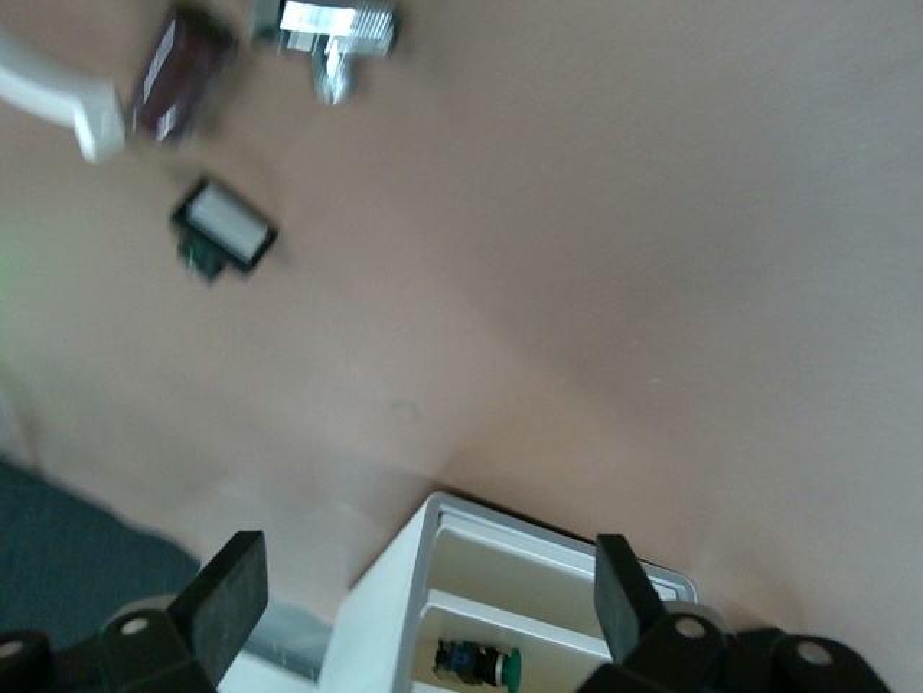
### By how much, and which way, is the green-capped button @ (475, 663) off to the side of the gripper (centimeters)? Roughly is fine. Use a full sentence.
Seen from the wrist camera, the green-capped button @ (475, 663) is offset from the fingertips by 2 cm to the right.

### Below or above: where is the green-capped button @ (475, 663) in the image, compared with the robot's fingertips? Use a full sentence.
The green-capped button @ (475, 663) appears below the robot's fingertips in the image.

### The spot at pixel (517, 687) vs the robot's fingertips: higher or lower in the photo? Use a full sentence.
In the photo, the spot at pixel (517, 687) appears lower than the robot's fingertips.

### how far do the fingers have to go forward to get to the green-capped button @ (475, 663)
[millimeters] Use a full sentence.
To be level with the green-capped button @ (475, 663), the gripper must still advance 337 mm.

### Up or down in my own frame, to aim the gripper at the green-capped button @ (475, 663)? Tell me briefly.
Move down.

